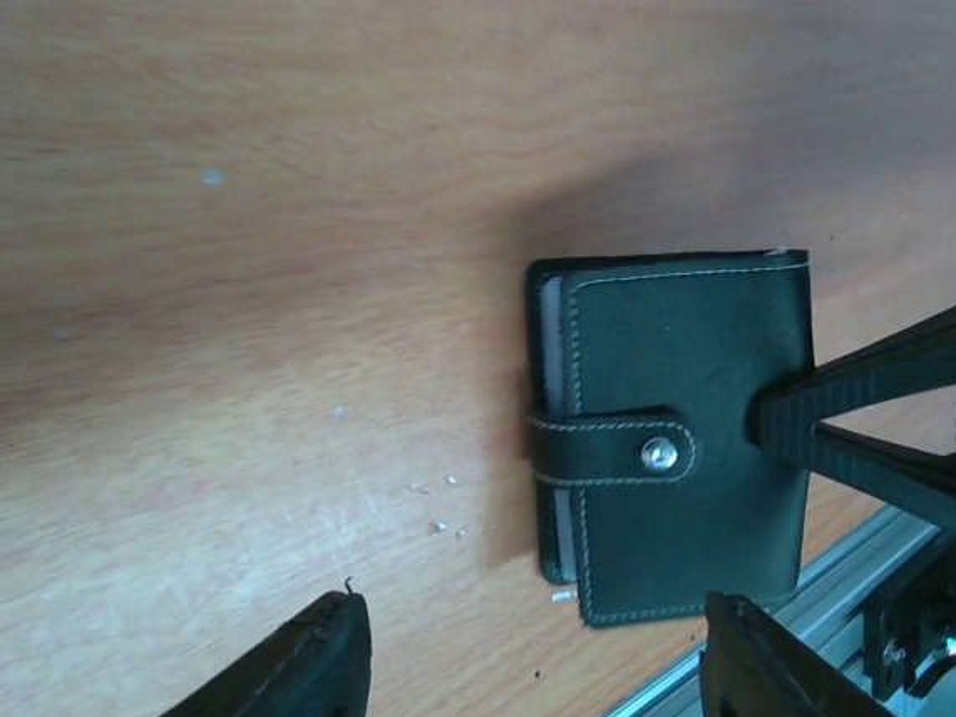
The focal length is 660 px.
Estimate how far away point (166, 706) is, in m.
0.151
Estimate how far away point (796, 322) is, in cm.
17.5
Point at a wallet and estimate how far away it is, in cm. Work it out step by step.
Position in the image: (663, 510)
Opposite edges: (665, 254), (679, 616)
Span in pixels = √((679 − 665)² + (616 − 254)²) = 362 px
True span ≈ 10.5 cm
Distance = focal length × true span ÷ span in pixels = 660 × 10.5 ÷ 362 = 19.1 cm
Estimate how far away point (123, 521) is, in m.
0.140
